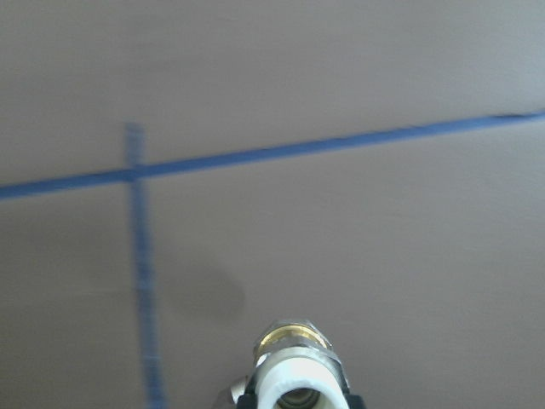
**Question:** If I'm looking through this camera, how far away is pixel (52, 346)? In cm, please.
**Answer:** Relative to the camera, pixel (52, 346) sits at a depth of 26.9 centimetres.

**Question:** I'd like the distance from the camera to pixel (221, 97). In cm, please.
**Answer:** Seen from the camera, pixel (221, 97) lies at a depth of 29.3 centimetres.

**Question:** How far off is pixel (5, 373) from whoever took this picture? In cm, please.
**Answer:** Relative to the camera, pixel (5, 373) sits at a depth of 26.4 centimetres.

